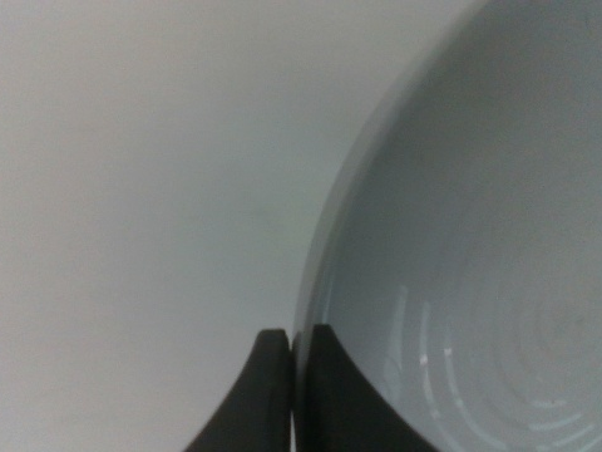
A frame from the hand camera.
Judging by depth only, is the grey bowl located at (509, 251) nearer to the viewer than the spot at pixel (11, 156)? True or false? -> true
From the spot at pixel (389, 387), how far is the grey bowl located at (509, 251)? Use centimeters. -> It's about 4.2 cm.
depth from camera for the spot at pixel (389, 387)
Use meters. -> Its depth is about 0.134 m.
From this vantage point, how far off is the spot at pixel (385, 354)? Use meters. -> Estimated at 0.131 m.
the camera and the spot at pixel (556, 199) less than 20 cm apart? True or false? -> true
